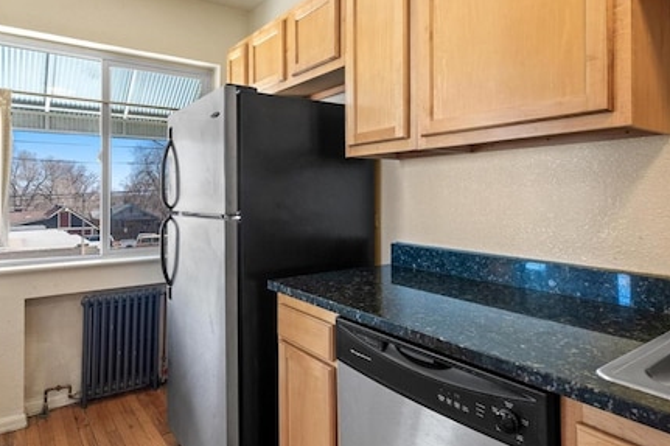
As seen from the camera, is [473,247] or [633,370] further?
[473,247]

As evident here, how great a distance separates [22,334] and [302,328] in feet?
6.12

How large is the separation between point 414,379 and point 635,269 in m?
0.78

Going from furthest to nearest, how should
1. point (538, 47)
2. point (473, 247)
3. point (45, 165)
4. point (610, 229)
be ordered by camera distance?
1. point (45, 165)
2. point (473, 247)
3. point (610, 229)
4. point (538, 47)

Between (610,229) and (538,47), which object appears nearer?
(538,47)

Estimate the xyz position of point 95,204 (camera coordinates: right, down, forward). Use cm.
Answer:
(-158, -13, 274)

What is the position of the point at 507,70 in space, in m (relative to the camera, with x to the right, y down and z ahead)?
(0.50, -0.45, 1.29)

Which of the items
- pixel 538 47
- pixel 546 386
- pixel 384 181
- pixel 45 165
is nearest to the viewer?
pixel 546 386

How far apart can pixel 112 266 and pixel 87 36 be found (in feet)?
4.74

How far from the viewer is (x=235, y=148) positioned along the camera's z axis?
5.48 feet

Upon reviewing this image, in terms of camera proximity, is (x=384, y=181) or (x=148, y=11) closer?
(x=384, y=181)

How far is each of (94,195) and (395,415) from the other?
7.90ft

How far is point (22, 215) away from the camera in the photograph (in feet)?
8.18

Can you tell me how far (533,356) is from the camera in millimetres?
988

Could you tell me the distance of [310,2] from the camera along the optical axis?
2010mm

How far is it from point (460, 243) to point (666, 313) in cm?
69

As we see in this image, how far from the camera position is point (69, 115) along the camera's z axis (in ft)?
8.58

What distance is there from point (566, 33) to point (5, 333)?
294 cm

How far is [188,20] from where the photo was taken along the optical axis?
289 centimetres

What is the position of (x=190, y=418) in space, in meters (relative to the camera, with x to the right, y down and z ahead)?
(-0.68, 0.90, 2.03)

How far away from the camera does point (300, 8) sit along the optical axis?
207 cm

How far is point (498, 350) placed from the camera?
3.34 feet

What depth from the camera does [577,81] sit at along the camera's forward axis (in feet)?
3.77
